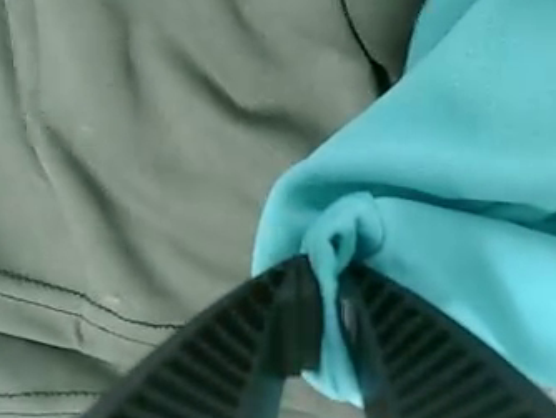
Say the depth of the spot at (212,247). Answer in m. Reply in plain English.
In camera coordinates, the spot at (212,247) has a depth of 0.217 m.

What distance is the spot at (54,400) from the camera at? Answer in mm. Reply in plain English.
Looking through the camera, the spot at (54,400) is about 240 mm away.

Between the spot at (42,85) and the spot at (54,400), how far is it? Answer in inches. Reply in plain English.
In the real scene, the spot at (54,400) and the spot at (42,85) are separated by 3.7 in, point to point.

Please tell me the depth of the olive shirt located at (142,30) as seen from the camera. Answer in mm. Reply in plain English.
The z-distance from the camera to the olive shirt located at (142,30) is 197 mm.

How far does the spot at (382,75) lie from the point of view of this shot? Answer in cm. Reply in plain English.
The spot at (382,75) has a depth from the camera of 18.4 cm.

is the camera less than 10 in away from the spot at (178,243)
Yep.

